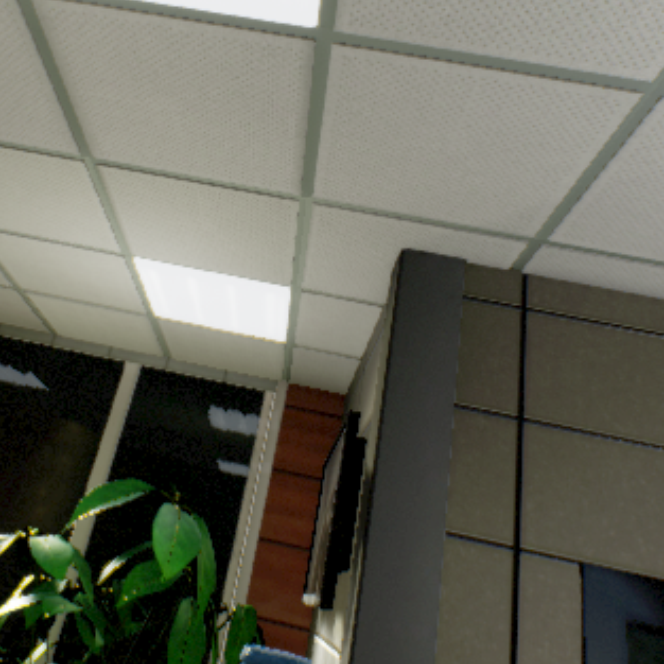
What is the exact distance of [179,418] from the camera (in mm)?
5749

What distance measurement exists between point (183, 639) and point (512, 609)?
2.18 metres

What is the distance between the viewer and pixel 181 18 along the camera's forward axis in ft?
6.57

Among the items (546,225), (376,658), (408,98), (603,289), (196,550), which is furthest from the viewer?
(196,550)

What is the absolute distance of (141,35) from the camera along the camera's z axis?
209cm

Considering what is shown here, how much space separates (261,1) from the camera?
6.18ft

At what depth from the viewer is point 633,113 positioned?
215cm

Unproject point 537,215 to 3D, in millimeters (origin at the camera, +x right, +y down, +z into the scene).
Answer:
(815, -485, 2768)

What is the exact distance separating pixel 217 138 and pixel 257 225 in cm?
69

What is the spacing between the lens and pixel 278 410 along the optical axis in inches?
222

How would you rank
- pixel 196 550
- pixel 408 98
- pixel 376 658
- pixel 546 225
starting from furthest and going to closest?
1. pixel 196 550
2. pixel 546 225
3. pixel 376 658
4. pixel 408 98

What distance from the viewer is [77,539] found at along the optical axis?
5.32 meters

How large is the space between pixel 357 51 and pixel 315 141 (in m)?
0.54

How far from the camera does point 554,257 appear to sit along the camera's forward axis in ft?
10.1

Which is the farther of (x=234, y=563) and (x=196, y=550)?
(x=234, y=563)

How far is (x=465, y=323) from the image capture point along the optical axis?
3.14 meters

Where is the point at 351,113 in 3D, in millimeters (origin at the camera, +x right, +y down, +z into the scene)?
(65, -780, 2325)

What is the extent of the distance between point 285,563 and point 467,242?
10.5 ft

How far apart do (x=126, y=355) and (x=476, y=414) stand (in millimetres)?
3559

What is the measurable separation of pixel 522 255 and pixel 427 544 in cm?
129

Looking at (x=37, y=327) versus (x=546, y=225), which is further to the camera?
(x=37, y=327)

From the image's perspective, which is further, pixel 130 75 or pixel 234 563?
pixel 234 563

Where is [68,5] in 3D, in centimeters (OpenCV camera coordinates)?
(-86, -106, 200)
